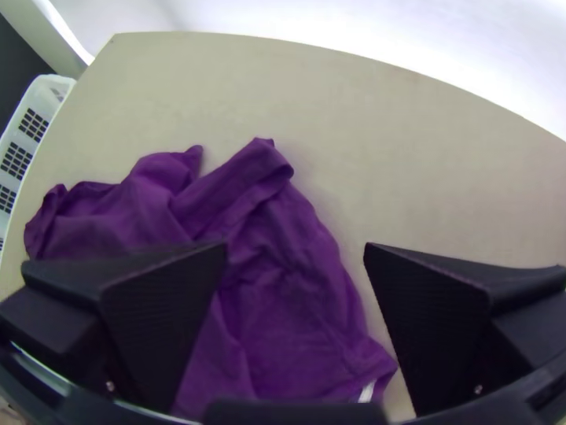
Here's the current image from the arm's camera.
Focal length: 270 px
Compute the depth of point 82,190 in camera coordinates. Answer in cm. Approximately 28.4 centimeters
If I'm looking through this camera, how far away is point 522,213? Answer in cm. Approximately 19.6 centimeters
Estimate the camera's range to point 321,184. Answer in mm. Approximately 246 millimeters
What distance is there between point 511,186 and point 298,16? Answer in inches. Approximately 15.1 inches
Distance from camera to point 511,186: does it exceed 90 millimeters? Yes
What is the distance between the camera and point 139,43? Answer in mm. Approximately 374 millimeters
